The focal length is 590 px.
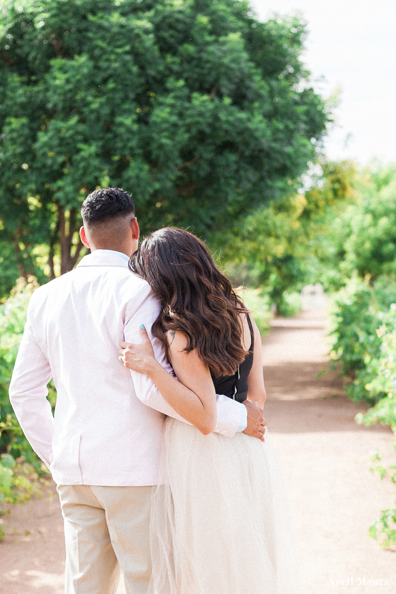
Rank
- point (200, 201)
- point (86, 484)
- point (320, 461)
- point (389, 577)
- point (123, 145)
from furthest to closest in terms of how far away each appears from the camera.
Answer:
point (200, 201) > point (123, 145) > point (320, 461) > point (389, 577) > point (86, 484)

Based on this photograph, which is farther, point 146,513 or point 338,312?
point 338,312

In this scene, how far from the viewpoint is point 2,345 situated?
5094mm

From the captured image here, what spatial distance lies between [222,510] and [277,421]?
292 inches

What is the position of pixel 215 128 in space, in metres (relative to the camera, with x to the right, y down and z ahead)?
(0.28, -2.65, 9.23)

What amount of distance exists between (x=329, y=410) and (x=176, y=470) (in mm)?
8558

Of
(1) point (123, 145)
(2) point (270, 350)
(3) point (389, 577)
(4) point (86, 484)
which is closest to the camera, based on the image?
(4) point (86, 484)

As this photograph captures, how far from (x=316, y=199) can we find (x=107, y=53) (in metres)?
7.80

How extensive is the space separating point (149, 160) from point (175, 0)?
2.55m

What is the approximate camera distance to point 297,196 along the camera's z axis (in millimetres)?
13891

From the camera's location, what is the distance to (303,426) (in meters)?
9.12

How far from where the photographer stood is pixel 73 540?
227 centimetres

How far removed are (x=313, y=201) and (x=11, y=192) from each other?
26.2ft

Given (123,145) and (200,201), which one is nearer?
(123,145)

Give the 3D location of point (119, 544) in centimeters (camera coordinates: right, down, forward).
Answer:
(-30, 94, 224)

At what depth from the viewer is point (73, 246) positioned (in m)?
13.7

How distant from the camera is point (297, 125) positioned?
1058cm

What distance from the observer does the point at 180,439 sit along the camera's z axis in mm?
2277

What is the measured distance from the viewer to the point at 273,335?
29.5 metres

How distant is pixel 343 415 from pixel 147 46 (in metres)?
6.66

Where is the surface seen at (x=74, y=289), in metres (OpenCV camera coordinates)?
(-0.48, -0.03, 2.29)

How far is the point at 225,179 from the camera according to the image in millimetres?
9703
